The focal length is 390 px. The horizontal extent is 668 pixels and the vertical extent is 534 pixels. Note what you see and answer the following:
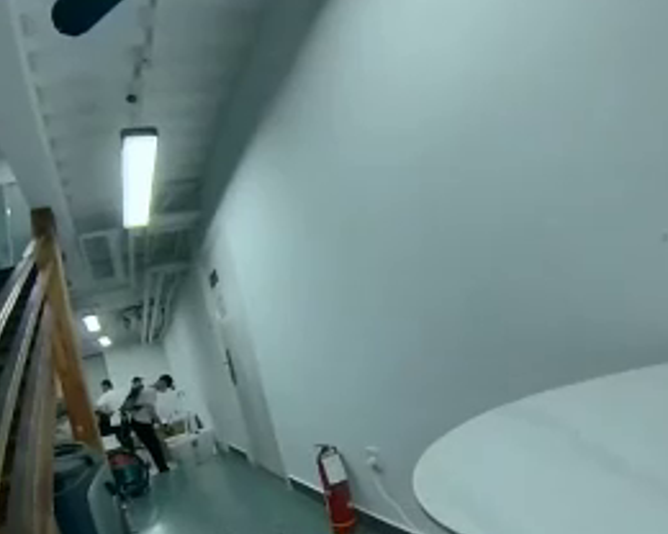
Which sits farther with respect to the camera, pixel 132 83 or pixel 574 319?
pixel 132 83

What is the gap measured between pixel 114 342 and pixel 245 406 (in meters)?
2.59

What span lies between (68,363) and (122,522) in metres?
1.07

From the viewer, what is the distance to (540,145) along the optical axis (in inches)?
33.11

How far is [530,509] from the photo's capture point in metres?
0.29

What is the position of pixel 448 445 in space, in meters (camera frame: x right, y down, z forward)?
(0.175, 0.258, 0.525)

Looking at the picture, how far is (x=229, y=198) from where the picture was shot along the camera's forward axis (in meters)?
2.68

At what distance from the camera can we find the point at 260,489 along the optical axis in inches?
104.91

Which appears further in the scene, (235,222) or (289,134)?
(235,222)

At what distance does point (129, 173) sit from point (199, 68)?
2.442 ft

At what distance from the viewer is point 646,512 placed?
0.22m

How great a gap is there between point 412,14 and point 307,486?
2533 mm

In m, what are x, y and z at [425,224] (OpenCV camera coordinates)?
(0.275, -0.132, 1.192)

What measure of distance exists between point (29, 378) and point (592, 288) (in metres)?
1.86

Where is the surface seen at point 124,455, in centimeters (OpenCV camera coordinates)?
(-210.5, 182.5, 322.5)

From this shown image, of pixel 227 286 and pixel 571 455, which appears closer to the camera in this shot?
pixel 571 455

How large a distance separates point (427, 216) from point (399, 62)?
0.48m

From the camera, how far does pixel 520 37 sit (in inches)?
32.90

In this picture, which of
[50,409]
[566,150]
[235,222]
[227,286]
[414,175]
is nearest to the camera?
[566,150]

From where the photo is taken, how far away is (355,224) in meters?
1.49

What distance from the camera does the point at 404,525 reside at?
1.41 m

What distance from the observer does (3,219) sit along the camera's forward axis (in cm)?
549.7

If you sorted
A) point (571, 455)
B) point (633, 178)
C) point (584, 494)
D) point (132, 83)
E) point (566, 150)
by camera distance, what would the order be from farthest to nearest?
1. point (132, 83)
2. point (566, 150)
3. point (633, 178)
4. point (571, 455)
5. point (584, 494)
